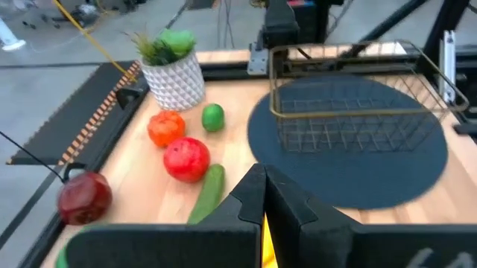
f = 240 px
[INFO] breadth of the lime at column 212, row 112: 4.6 centimeters.
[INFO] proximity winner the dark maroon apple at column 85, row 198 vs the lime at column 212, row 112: The dark maroon apple.
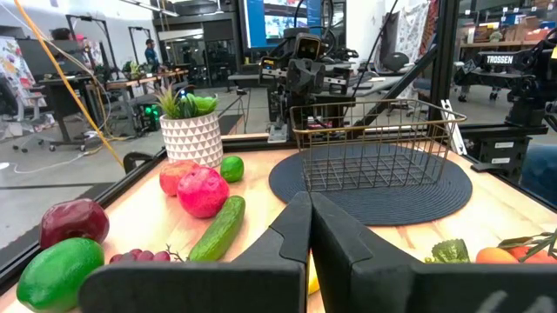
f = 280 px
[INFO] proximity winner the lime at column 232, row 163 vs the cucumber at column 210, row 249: The cucumber.
